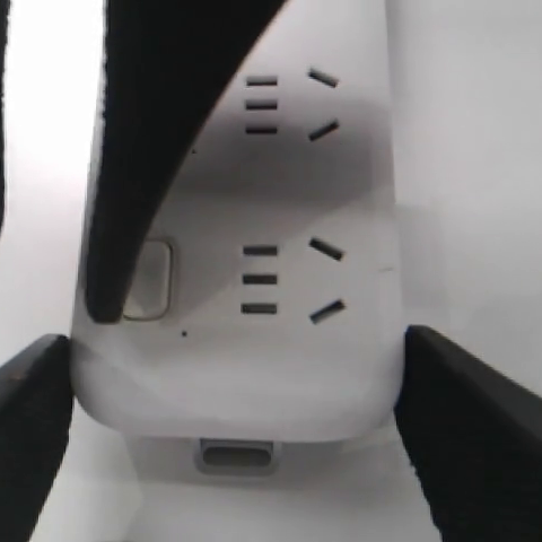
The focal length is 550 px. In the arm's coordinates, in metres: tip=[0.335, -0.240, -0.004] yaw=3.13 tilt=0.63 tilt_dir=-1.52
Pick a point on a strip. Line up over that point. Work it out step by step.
Strip: pixel (243, 374)
Where the gripper would land: (237, 393)
Error right in the picture: about 0.001 m
Error up in the picture: about 0.004 m
Picture right, in the arm's axes = (cos(yaw), sin(yaw)) = (cos(3.13), sin(3.13)) = (-1.000, 0.012)
Picture up, in the arm's axes = (-sin(yaw), cos(yaw)) = (-0.012, -1.000)
Move = error right * picture right + error up * picture up = 0.001 * (-1.000, 0.012) + 0.004 * (-0.012, -1.000) = (-0.001, -0.004) m
Goal = tip + move = (0.335, -0.240) + (-0.001, -0.004) = (0.334, -0.244) m
Length of the move = sqrt((-0.001)^2 + (-0.004)^2) = 0.004 m
Lined up to begin with (within 0.02 m)? 0.004 < 0.02, so yes
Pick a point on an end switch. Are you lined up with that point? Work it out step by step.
End switch: pixel (155, 279)
Where the gripper would land: (237, 393)
Error right in the picture: about -0.017 m
Error up in the picture: about 0.024 m
Picture right, in the arm's axes = (cos(yaw), sin(yaw)) = (cos(3.13), sin(3.13)) = (-1.000, 0.012)
Picture up, in the arm's axes = (-sin(yaw), cos(yaw)) = (-0.012, -1.000)
Move = error right * picture right + error up * picture up = -0.017 * (-1.000, 0.012) + 0.024 * (-0.012, -1.000) = (0.017, -0.024) m
Goal = tip + move = (0.335, -0.240) + (0.017, -0.024) = (0.352, -0.264) m
Length of the move = sqrt(0.017^2 + (-0.024)^2) = 0.029 m
Lined up (within 0.02 m)? 0.029 >= 0.02, so no
